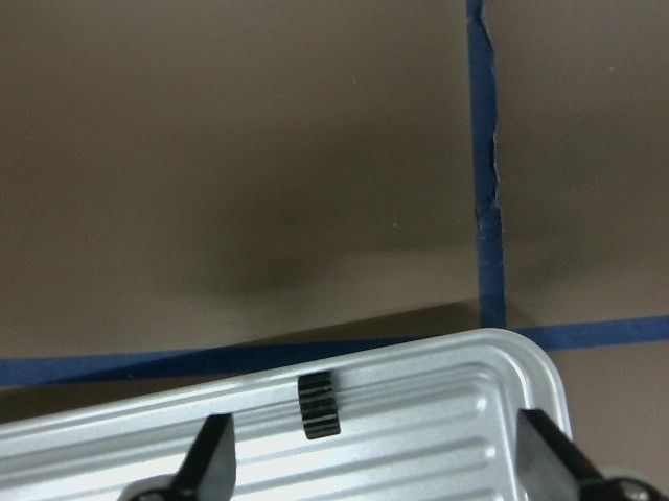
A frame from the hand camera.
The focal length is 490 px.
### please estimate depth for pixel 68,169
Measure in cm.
18.0

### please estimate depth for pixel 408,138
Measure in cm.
18.6

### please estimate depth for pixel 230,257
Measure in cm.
18.3

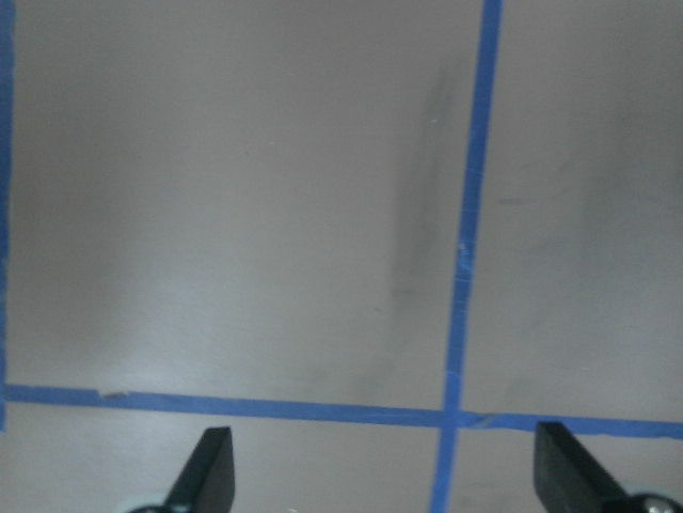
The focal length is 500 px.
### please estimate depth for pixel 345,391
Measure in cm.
27.1

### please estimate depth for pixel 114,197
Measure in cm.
25.8

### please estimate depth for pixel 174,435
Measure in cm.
27.2

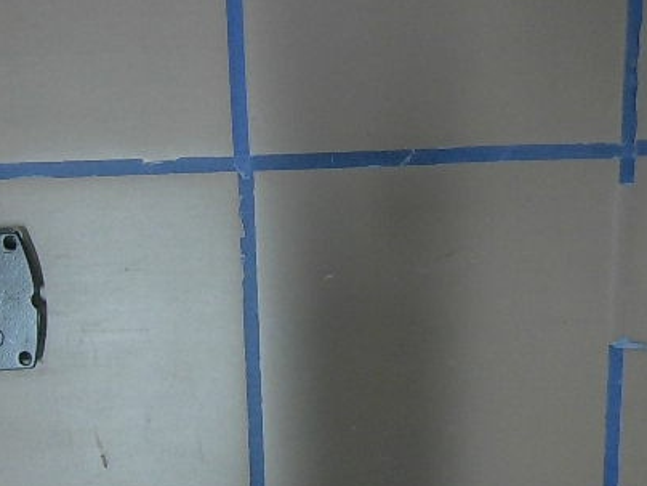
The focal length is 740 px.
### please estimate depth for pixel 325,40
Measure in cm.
46.4

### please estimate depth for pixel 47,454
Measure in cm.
48.5

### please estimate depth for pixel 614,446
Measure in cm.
51.0

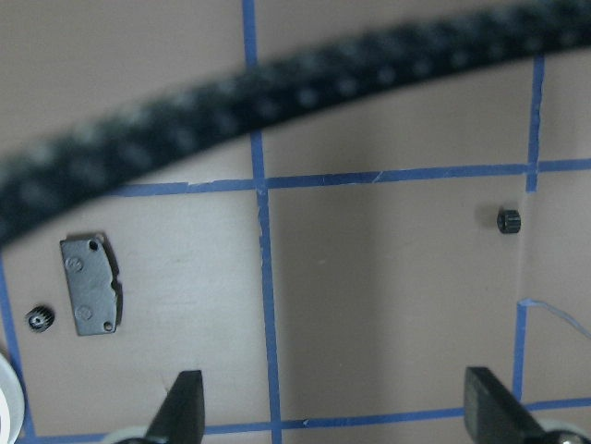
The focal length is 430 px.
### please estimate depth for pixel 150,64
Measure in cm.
35.4

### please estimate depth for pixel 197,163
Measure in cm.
37.3

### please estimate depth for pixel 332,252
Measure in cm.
39.4

